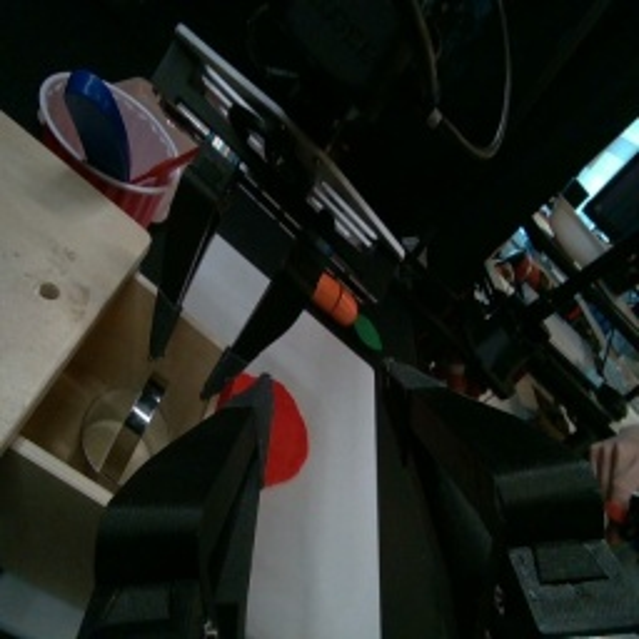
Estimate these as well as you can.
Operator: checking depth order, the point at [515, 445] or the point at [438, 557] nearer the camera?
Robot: point at [515, 445]
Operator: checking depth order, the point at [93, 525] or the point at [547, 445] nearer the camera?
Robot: point at [547, 445]
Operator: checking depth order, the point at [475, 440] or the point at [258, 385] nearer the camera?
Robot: point at [475, 440]
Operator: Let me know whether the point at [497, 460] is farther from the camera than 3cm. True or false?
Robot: true
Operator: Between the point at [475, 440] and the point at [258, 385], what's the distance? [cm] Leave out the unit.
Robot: 7.0
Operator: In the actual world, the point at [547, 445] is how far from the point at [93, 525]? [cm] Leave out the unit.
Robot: 18.0
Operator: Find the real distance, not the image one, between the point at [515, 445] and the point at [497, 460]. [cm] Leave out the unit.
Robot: 0.7
